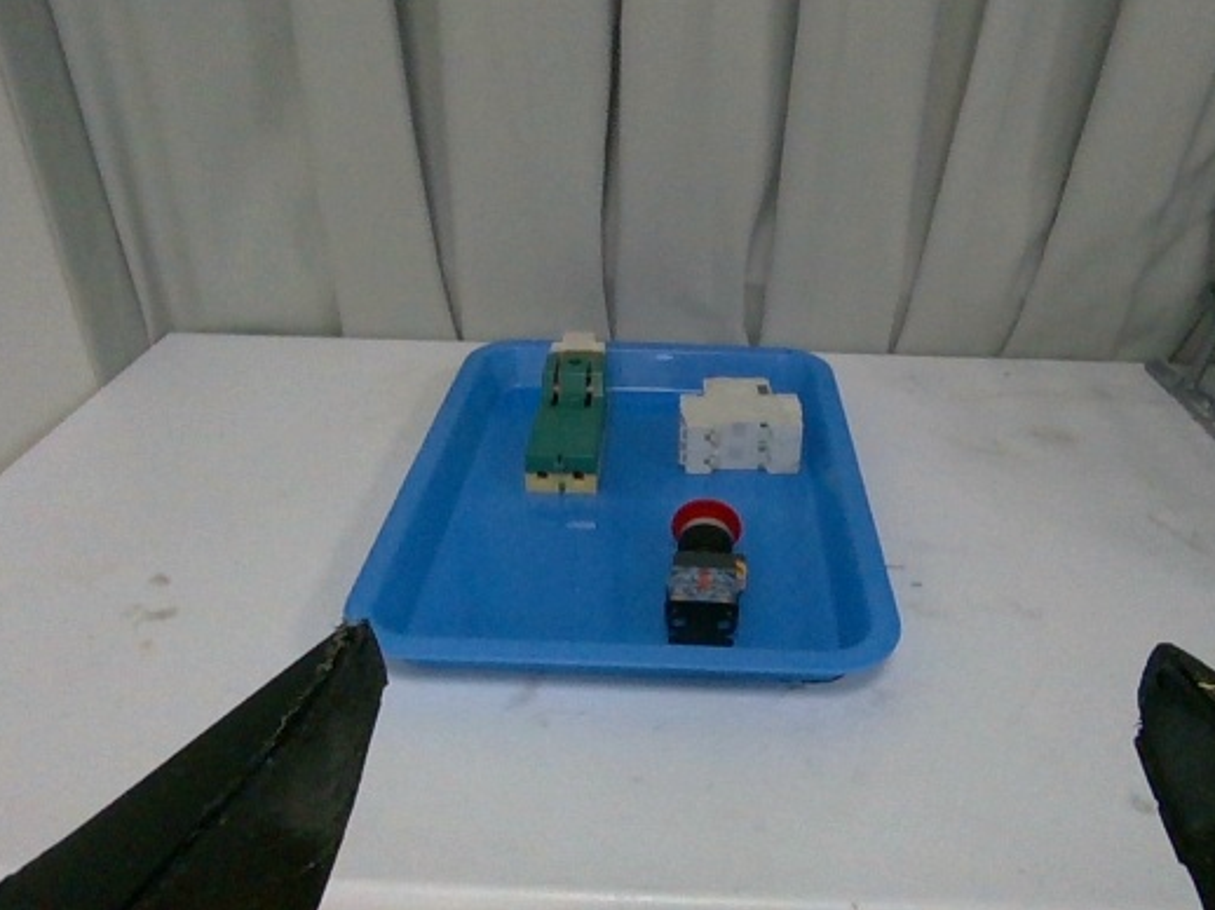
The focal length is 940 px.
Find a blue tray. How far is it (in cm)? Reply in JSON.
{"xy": [484, 575], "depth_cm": 51.5}
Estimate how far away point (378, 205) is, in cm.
68.7
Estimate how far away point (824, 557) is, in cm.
53.3
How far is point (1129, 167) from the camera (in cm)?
64.2
